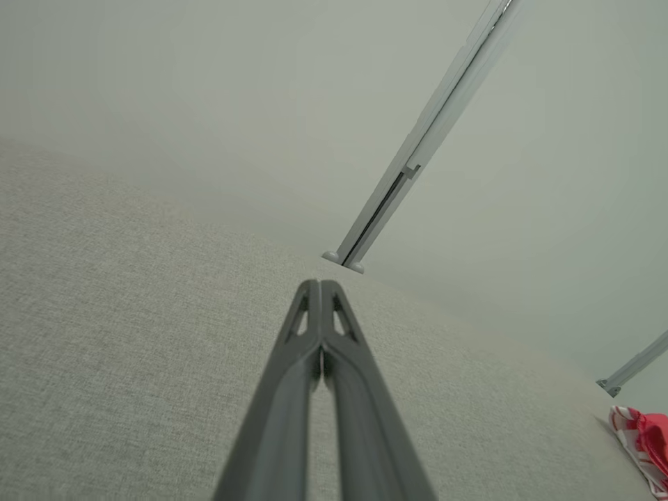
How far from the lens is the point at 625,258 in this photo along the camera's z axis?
0.895 m

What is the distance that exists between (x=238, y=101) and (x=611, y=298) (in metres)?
1.100

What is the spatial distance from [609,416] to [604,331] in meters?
0.704

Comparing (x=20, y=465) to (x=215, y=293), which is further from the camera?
(x=215, y=293)

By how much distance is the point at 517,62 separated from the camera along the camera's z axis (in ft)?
2.157

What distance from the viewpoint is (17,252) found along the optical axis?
222mm

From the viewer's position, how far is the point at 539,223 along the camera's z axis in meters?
0.824

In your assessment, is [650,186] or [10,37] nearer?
[10,37]

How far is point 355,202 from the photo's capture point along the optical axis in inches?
30.00

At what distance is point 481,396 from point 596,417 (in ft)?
0.891

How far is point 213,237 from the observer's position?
0.358m

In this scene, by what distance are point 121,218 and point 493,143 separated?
2.295 ft

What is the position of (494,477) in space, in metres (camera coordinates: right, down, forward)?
(0.128, 0.181, 0.261)

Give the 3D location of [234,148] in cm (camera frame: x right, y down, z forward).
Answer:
(-19.7, -20.1, 68.2)

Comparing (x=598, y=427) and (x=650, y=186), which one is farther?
(x=650, y=186)

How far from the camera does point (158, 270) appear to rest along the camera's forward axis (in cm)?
27.0

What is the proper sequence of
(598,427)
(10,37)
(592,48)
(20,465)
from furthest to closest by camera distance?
(592,48) → (10,37) → (598,427) → (20,465)

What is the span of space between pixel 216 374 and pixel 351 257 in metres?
0.625

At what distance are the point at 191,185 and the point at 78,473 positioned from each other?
25.17 inches

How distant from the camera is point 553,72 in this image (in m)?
0.670

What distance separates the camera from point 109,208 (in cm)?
31.7

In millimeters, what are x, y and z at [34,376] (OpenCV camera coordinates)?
(-153, 65, 164)

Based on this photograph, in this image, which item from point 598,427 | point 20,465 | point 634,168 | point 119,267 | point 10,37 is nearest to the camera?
point 20,465
